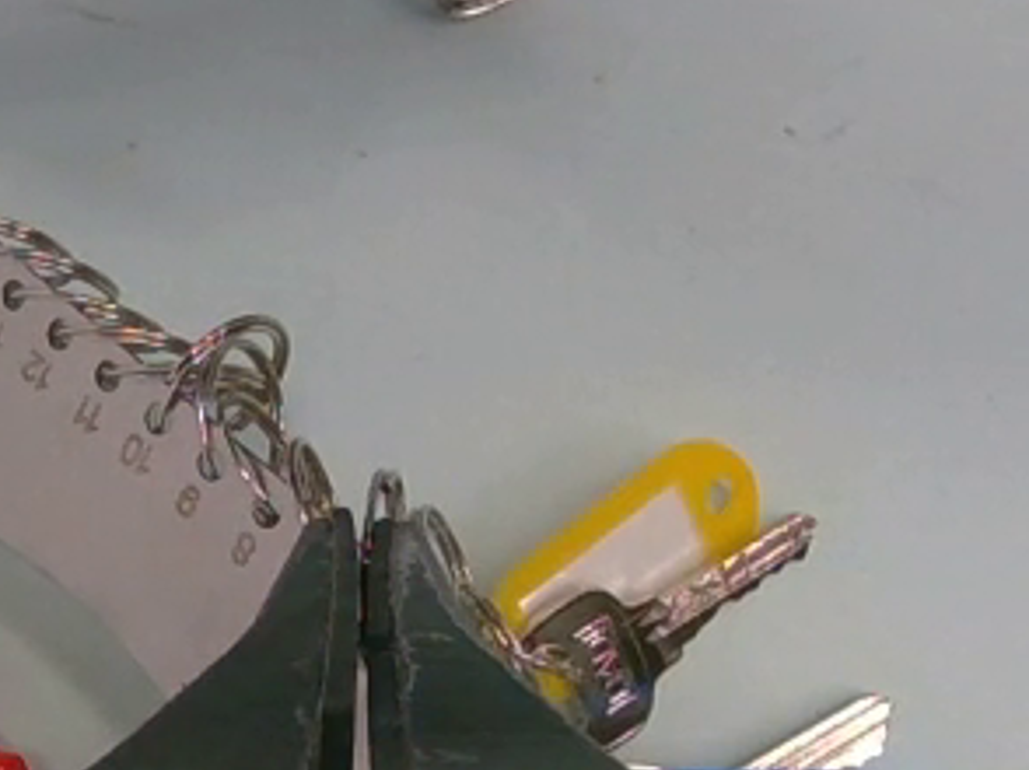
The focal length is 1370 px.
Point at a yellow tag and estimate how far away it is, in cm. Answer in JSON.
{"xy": [684, 512], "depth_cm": 20.1}
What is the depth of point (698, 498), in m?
0.202
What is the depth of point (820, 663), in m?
0.199
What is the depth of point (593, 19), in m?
0.239
